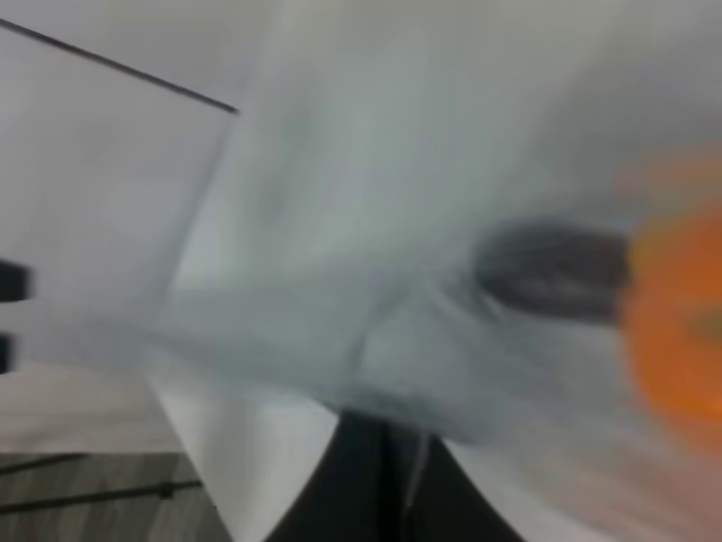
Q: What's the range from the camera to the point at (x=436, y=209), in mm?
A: Roughly 511 millimetres.
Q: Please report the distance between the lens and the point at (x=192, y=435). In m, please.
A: I'd estimate 0.740 metres.
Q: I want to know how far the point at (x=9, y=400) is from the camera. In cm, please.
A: 139.8 centimetres.
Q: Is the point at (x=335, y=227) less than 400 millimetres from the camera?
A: no
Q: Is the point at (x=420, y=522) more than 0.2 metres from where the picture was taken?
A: no
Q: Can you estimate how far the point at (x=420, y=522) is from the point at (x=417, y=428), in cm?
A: Close to 2.5 centimetres.
